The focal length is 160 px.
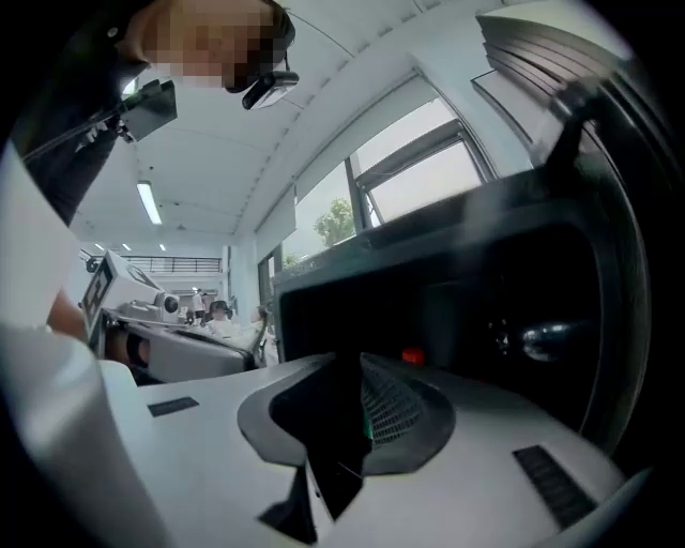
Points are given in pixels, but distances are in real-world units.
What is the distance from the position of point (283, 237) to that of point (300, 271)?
2.031m

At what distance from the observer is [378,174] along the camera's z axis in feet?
3.597

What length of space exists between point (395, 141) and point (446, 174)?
1.523ft

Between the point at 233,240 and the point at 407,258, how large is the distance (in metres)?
4.363

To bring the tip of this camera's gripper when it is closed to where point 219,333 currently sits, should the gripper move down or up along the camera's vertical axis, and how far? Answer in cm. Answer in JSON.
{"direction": "down", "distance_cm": 76.9}

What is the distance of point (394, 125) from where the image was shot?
958mm

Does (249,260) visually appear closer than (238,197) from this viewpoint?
No

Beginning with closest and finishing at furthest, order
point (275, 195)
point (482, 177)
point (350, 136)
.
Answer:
point (482, 177) → point (350, 136) → point (275, 195)

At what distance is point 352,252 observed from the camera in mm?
129

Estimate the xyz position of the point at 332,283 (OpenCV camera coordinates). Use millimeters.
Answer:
(-13, 10, 158)

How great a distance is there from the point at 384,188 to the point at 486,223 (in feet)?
4.234

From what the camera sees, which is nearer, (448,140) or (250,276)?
(448,140)

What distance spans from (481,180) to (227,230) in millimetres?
4346

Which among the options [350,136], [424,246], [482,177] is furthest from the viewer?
[350,136]

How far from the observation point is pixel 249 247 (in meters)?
2.907

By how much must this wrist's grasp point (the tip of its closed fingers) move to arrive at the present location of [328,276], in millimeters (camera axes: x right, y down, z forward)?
(-10, -49, 45)

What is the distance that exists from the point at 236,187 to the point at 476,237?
299.8 cm

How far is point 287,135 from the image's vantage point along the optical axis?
1.477 m

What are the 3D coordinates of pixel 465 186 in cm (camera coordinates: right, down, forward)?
(74.4, -53.6, 80.2)

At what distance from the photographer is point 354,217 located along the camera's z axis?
1.171 metres

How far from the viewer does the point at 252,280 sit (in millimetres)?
2800

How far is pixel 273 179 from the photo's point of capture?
6.109 feet

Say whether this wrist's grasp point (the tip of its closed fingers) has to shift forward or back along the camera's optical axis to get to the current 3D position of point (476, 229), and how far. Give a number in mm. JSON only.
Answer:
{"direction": "back", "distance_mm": 38}

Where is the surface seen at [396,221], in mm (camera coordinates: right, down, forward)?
(34, -34, 102)

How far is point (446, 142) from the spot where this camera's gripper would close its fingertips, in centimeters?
125.8

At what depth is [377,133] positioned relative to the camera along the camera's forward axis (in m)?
0.989

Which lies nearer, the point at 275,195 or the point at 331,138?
the point at 331,138
